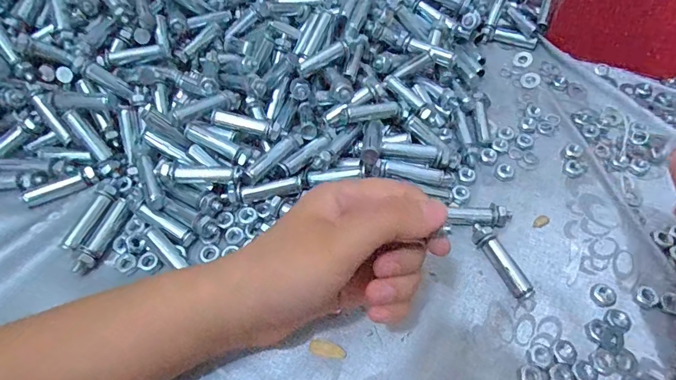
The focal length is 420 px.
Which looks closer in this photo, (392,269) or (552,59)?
(392,269)

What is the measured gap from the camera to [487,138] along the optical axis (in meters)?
0.333

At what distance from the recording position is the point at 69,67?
0.320 m

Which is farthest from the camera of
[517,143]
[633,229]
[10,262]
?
[517,143]

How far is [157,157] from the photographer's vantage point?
30.6cm

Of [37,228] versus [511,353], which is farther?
[37,228]

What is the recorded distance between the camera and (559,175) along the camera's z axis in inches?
12.60

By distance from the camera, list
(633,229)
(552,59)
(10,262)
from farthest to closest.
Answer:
(552,59) > (633,229) > (10,262)

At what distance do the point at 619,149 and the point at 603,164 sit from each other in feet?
0.070

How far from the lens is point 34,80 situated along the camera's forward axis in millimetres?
318

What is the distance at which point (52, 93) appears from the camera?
1.019 ft

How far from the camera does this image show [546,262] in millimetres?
281

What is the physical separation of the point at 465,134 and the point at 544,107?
8.4cm

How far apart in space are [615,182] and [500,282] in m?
0.128

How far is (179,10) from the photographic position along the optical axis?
37.5cm

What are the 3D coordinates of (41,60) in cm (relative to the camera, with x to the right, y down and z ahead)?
(-22.2, -9.7, 31.7)

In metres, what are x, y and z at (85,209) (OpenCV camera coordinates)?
(-0.171, 0.013, 0.286)

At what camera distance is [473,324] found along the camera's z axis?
0.847ft

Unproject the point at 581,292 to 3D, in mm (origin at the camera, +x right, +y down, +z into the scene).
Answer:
(155, 65, 269)

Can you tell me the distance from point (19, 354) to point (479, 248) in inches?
10.18

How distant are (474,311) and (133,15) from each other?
348 millimetres

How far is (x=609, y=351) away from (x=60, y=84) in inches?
16.52
